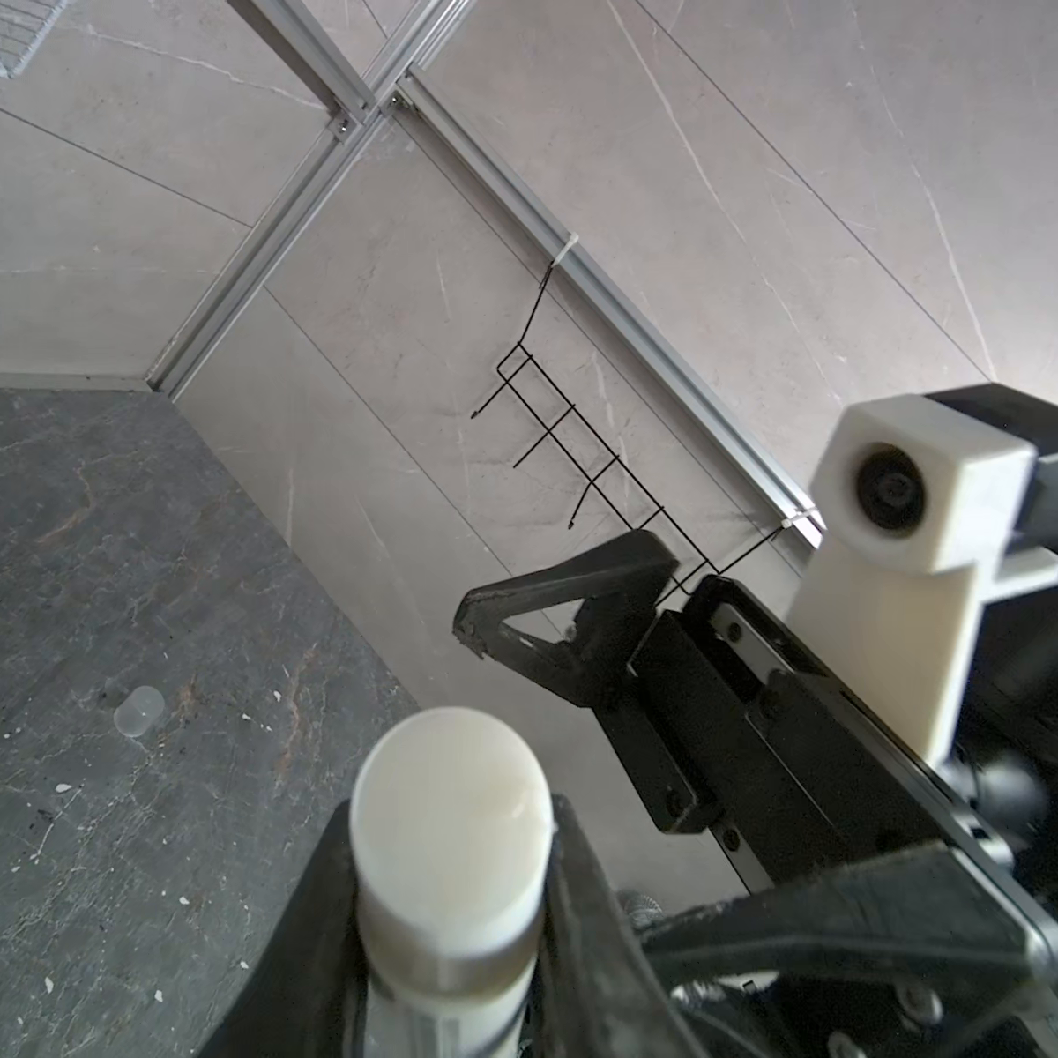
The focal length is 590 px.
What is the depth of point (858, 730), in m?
0.145
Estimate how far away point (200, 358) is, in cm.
79.9
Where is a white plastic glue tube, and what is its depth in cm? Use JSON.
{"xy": [451, 817], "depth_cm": 6.6}
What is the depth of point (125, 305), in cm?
66.8
